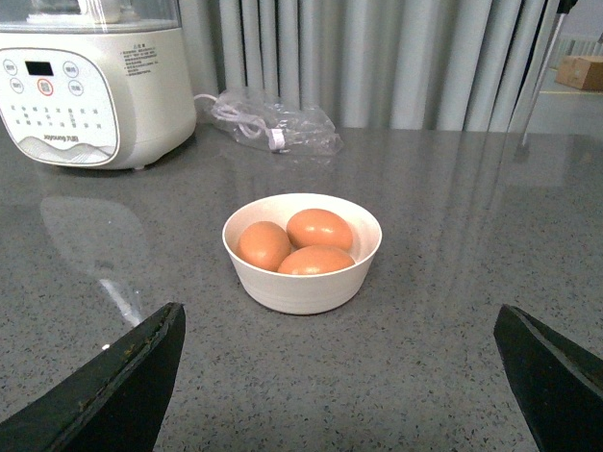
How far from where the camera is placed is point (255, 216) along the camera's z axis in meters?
0.32

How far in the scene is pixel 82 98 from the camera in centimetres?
43.2

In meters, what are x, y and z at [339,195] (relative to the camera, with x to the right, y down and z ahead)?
(0.046, -0.036, 0.454)

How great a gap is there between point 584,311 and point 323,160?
1.198ft

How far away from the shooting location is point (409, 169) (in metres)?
0.53

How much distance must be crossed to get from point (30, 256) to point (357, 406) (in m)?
0.31

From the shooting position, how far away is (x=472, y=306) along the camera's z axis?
0.937ft

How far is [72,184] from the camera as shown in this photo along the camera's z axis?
48.1 centimetres

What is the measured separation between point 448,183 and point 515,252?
6.33 inches

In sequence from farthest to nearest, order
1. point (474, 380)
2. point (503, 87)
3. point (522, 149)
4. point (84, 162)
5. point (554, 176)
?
point (503, 87) > point (522, 149) > point (554, 176) > point (84, 162) > point (474, 380)

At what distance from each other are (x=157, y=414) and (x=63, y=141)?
47.4 cm

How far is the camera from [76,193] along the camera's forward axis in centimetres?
45.6

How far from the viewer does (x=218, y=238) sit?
1.208ft

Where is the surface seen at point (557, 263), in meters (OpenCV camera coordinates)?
(0.225, 0.033, 0.333)

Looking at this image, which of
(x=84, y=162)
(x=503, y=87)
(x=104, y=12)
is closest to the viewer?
(x=104, y=12)

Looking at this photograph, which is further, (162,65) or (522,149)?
(522,149)

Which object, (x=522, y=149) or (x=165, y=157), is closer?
(x=165, y=157)

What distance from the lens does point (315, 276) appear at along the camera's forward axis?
244mm

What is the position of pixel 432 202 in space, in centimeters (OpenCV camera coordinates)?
(15.0, -2.7, 43.9)

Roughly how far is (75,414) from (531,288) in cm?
33.0

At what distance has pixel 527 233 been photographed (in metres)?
0.38

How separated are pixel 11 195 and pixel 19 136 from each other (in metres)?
0.07

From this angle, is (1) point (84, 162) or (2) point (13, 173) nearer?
(1) point (84, 162)
